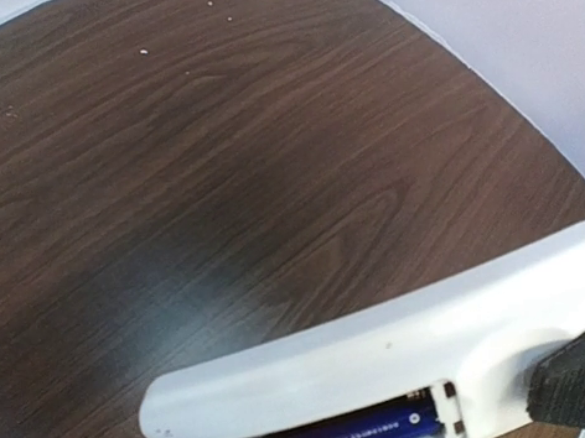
Measured from the camera, the closer of the surface at (453, 366) and the surface at (539, 34) is the surface at (453, 366).
Checking the surface at (362, 217) against the surface at (140, 24), the one with less depth is the surface at (362, 217).
Between the surface at (539, 34) and the surface at (461, 292), the distance is 51.0 cm.
Of the two, the surface at (461, 292) and the surface at (290, 124), the one nearest the camera is the surface at (461, 292).
The surface at (519, 343) sits 7.7 cm from the camera.
